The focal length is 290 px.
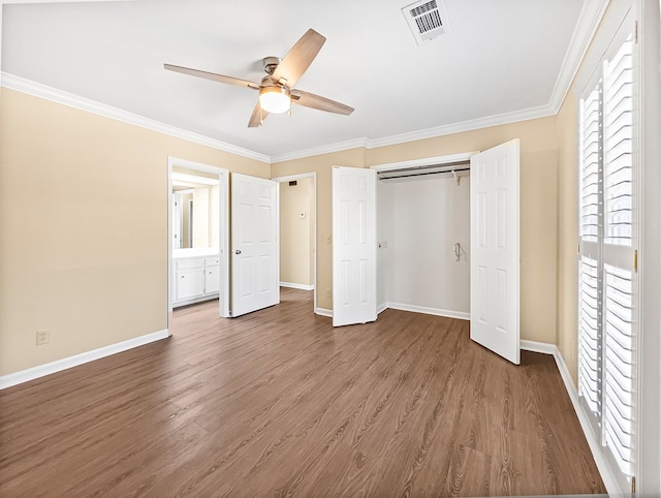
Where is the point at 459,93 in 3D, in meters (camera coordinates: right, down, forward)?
(1.21, -1.46, 2.70)

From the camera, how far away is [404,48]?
2041mm

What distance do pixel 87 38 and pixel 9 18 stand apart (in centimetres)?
35

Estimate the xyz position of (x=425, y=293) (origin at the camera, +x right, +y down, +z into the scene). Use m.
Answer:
(1.48, 0.70, 4.50)

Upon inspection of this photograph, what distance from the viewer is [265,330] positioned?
3.78 meters

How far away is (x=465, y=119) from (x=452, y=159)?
46cm

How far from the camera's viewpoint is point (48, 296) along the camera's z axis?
8.56ft

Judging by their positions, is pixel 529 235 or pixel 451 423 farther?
pixel 529 235

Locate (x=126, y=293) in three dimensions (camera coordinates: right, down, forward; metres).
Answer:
(-2.24, 0.49, 3.17)

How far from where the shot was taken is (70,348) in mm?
2752

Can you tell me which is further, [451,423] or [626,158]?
[451,423]

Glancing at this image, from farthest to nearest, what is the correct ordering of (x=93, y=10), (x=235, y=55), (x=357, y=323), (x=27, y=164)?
1. (x=357, y=323)
2. (x=27, y=164)
3. (x=235, y=55)
4. (x=93, y=10)

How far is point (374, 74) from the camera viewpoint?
2387mm

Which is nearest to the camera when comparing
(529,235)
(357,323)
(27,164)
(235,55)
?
(235,55)

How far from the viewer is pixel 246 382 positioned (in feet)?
8.04

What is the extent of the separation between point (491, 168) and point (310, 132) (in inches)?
86.3

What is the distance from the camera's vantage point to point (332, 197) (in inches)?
164

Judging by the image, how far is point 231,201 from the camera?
4277mm

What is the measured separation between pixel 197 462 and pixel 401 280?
12.1 ft

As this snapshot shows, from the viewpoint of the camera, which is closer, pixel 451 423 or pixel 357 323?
pixel 451 423

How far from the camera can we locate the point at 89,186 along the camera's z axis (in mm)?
2871

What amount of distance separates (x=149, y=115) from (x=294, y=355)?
120 inches

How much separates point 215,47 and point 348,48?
36.9 inches
